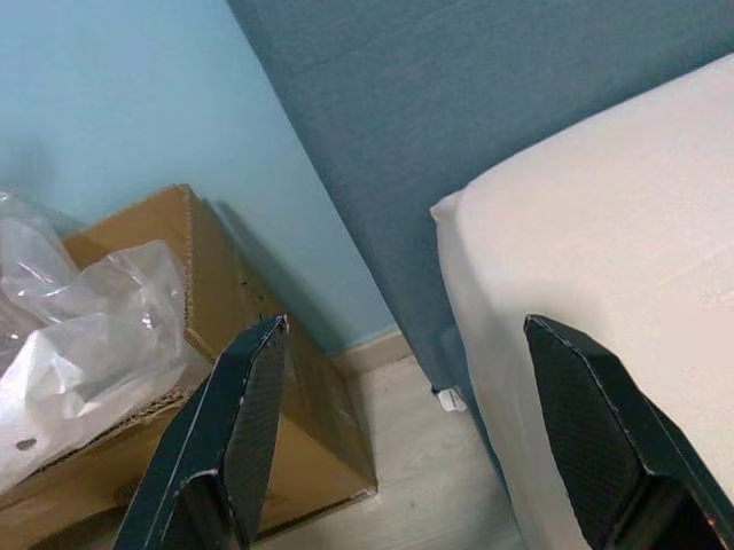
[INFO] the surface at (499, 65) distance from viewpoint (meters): 0.344
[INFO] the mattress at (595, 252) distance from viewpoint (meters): 0.251
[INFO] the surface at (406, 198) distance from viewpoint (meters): 0.403
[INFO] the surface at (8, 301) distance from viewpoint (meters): 0.362
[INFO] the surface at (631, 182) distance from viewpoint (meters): 0.279
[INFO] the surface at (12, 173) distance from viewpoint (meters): 0.451
